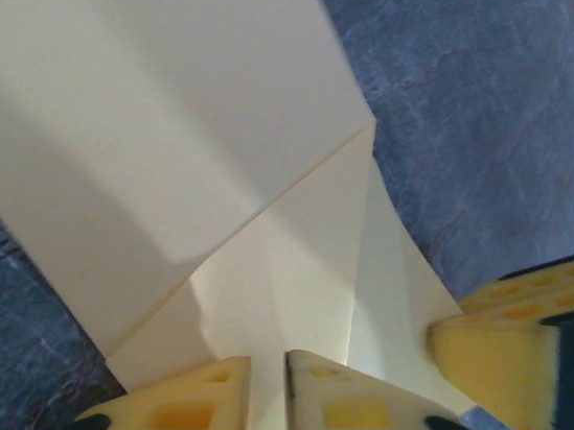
From the camera, how far is the spot at <530, 21>?
a) 22cm
b) 8cm
c) 11cm
d) 15cm

a) 22cm

How far is the spot at <56, 168> from where the picture was taken?
a) 8cm
b) 16cm

a) 8cm

How far off is the spot at <240, 143> from whoever took this picture?
a) 22cm
b) 10cm

b) 10cm

Say whether the spot at <189, 40> sits closer to the lens than the spot at <5, 98> does.
a) No
b) Yes

a) No

Now find how far the spot at <206, 20> is from the spot at <357, 82>.
a) 5cm
b) 23cm
c) 3cm
d) 11cm

a) 5cm

